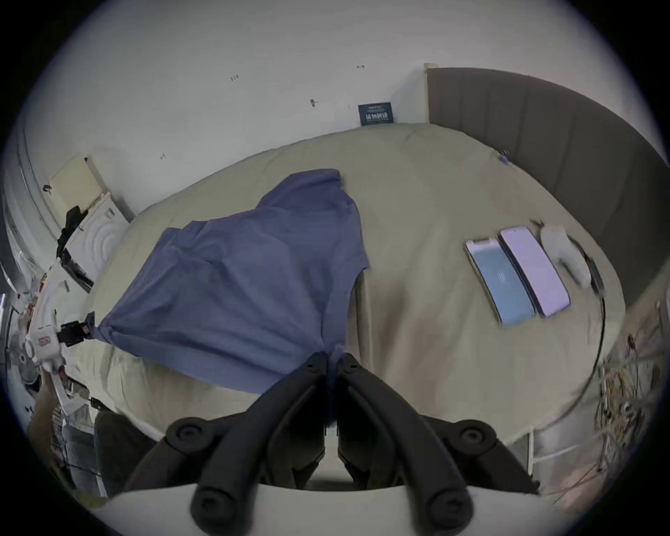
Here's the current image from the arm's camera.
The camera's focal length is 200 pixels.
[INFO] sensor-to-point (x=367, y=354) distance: 21.0 cm
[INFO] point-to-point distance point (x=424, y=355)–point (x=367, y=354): 6.5 cm
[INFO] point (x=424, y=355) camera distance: 19.6 cm
